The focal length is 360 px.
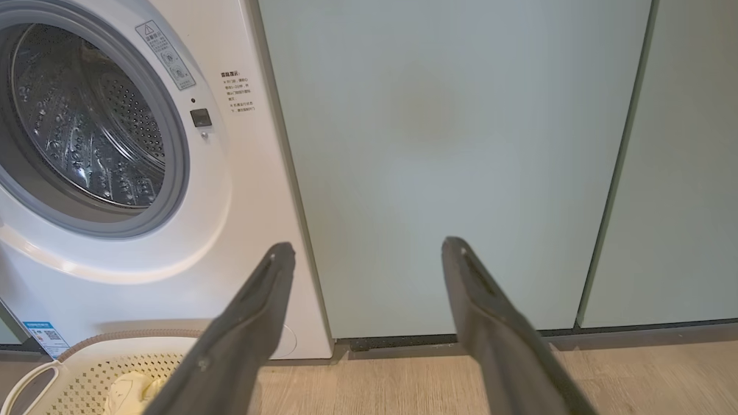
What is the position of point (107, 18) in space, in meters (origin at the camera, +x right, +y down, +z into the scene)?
(-0.300, -0.218, 0.399)

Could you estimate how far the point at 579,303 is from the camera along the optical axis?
584mm

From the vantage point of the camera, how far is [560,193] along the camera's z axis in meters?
0.480

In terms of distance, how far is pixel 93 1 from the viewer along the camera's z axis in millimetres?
390

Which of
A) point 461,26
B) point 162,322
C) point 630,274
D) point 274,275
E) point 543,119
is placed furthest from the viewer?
point 162,322

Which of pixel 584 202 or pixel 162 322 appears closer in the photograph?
pixel 584 202

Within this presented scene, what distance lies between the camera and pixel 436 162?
0.461 meters

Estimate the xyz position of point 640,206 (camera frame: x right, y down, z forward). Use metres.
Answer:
(0.373, -0.001, 0.486)

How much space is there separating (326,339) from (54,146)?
554 millimetres

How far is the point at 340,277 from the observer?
562 millimetres

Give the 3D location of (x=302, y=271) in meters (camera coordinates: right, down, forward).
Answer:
(-0.103, 0.099, 0.558)

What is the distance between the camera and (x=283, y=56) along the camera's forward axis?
40.0cm

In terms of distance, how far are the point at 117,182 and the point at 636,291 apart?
0.851m

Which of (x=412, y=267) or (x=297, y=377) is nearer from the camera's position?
(x=412, y=267)

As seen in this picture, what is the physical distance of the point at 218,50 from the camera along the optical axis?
396 millimetres

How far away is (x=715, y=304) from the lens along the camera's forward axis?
0.574m

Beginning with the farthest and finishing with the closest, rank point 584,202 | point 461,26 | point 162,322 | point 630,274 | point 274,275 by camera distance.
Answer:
point 162,322, point 630,274, point 584,202, point 461,26, point 274,275

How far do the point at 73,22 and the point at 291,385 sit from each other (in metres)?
0.631

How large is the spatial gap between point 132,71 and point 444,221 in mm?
440

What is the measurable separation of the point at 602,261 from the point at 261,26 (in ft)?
1.854

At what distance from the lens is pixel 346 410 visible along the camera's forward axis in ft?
1.986

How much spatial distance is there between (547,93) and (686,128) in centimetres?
18.9

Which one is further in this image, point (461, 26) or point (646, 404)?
point (646, 404)
